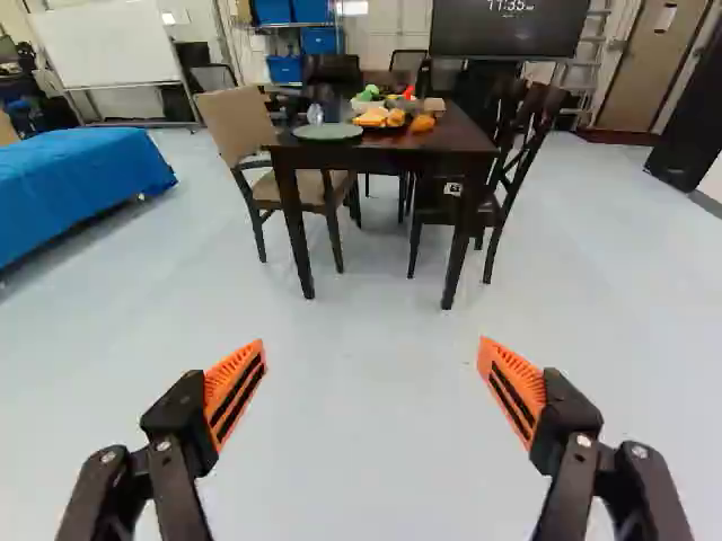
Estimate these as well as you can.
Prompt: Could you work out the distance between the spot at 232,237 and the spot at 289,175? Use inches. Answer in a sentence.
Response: From the spot at 232,237 to the spot at 289,175 it is 41.9 in.

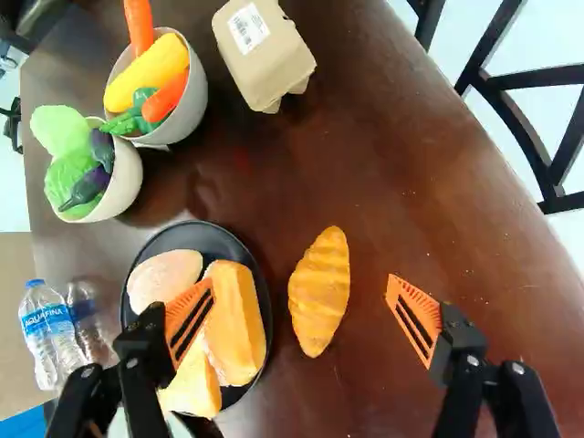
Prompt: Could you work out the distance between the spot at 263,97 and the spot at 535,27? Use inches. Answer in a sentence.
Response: From the spot at 263,97 to the spot at 535,27 it is 50.2 in.

